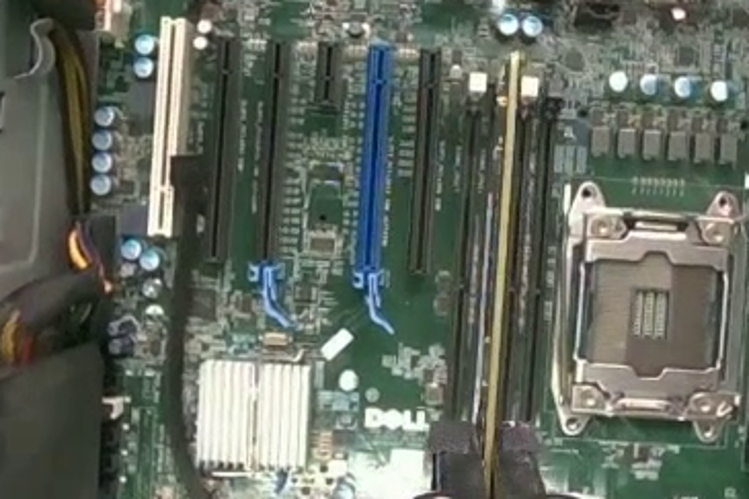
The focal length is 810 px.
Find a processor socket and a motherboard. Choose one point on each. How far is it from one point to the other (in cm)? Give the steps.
Processor socket: at (645, 284), depth ≈ 33.0 cm
Motherboard: at (458, 185), depth ≈ 33.1 cm
Difference in the image plane ≈ 8.6 cm
Depth difference = 33.1 - 33.0 = 0.1 cm
Total distance = sqrt(difference in the image plane^2 + depth difference^2) = sqrt(8.6^2 + 0.1^2) = 8.6 cm
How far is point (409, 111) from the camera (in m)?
0.33
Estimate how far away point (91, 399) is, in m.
0.30
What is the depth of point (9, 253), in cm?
28.5
